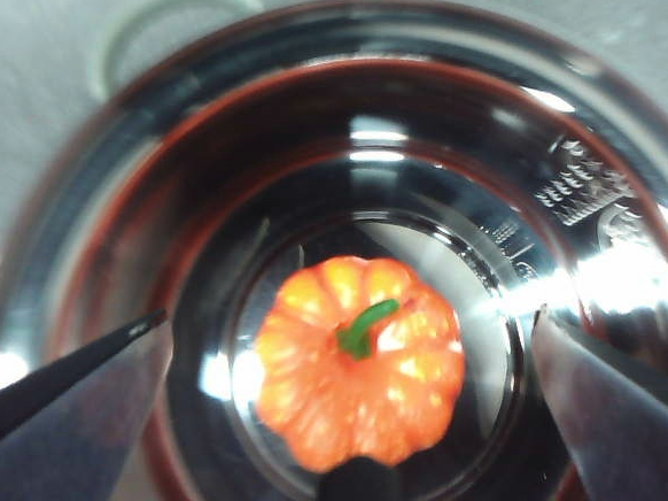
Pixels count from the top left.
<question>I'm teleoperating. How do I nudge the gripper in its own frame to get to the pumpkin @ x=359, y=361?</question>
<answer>right by 0.2 cm, down by 2.9 cm and forward by 2.4 cm</answer>
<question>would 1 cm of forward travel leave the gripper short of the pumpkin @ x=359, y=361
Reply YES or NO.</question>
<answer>YES</answer>
